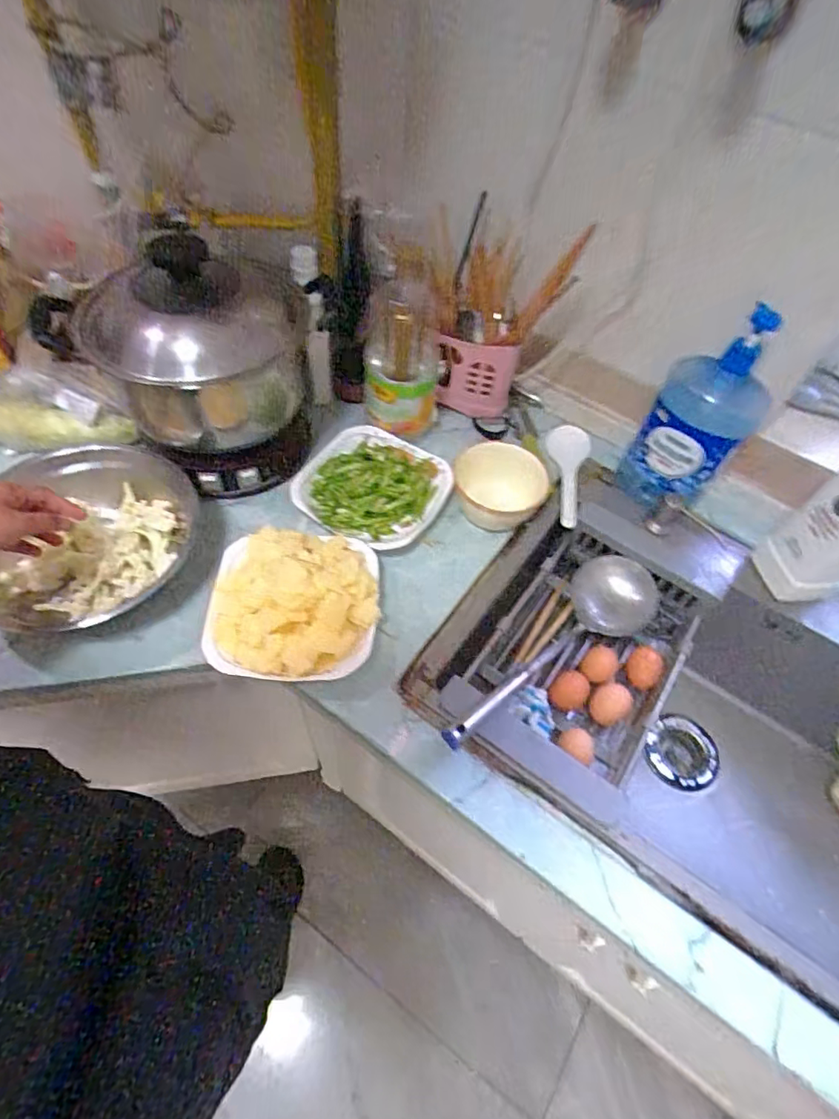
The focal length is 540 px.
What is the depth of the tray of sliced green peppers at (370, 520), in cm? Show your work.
Endpoints: (312, 458), (435, 520)
Physical span ≈ 18.6 cm
Span in pixels = √((435 − 312)² + (520 − 458)²) = 138 px
Distance = focal length × physical span ÷ span in pixels = 540 × 18.6 ÷ 138 = 72.8 cm
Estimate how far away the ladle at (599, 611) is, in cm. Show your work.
Endpoints: (442, 731), (660, 593)
Physical span ≈ 31.2 cm
Span in pixels = √((660 − 442)² + (731 − 593)²) = 258 px
Distance = focal length × physical span ÷ span in pixels = 540 × 31.2 ÷ 258 = 65.3 cm
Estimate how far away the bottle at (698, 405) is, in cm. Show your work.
Endpoints: (780, 315), (626, 493)
Physical span ≈ 30.0 cm
Span in pixels = √((780 − 626)² + (493 − 315)²) = 235 px
Distance = focal length × physical span ÷ span in pixels = 540 × 30.0 ÷ 235 = 68.9 cm
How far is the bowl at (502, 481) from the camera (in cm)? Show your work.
Endpoints: (454, 486), (551, 486)
Physical span ≈ 12.7 cm
Span in pixels = 551 − 454 = 97 px
Distance = focal length × physical span ÷ span in pixels = 540 × 12.7 ÷ 97 = 70.7 cm
